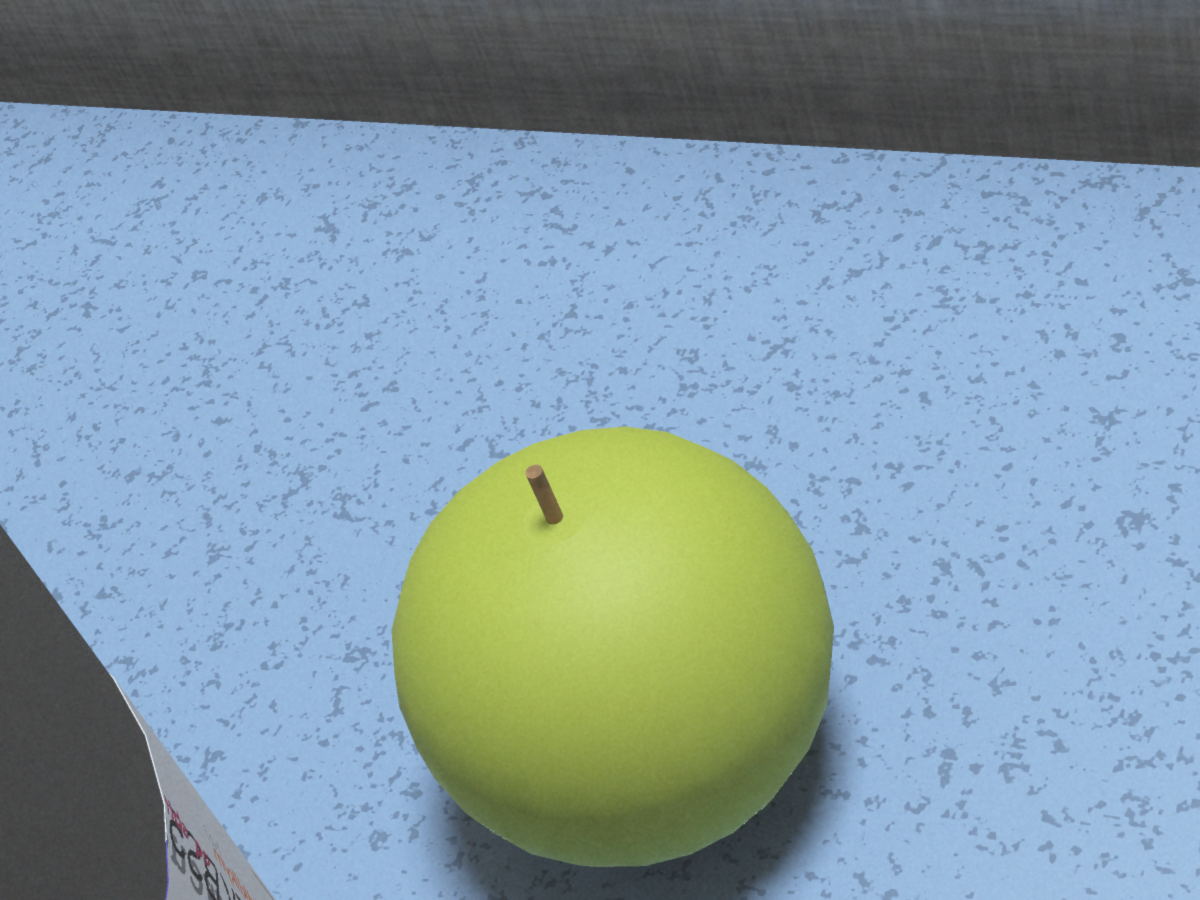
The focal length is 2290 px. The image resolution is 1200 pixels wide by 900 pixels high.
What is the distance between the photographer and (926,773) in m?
0.351

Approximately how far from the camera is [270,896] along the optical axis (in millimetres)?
216

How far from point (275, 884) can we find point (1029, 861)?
121 mm

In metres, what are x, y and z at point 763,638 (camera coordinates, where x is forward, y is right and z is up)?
(0.319, 0.023, -0.026)

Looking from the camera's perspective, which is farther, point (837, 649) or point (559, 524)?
point (837, 649)

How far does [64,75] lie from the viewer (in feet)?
1.935

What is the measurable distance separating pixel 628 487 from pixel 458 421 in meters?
0.110

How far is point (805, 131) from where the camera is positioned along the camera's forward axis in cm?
50.4

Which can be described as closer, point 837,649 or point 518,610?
point 518,610

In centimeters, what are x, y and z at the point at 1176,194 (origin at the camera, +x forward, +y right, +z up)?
(41.7, 10.5, 4.7)

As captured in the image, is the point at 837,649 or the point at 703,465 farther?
the point at 837,649

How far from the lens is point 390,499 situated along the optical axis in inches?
16.59

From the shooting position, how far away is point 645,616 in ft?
1.027

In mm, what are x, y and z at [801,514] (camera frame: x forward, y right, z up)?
(392, 34, -11)

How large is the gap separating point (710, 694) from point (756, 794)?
0.88 inches

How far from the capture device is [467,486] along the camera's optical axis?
34.0 centimetres

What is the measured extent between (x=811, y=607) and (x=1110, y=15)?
0.174m

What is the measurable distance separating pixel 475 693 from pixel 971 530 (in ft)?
0.334

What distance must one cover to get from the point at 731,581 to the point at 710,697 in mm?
16

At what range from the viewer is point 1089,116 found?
1.542 ft

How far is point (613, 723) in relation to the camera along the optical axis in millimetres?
313
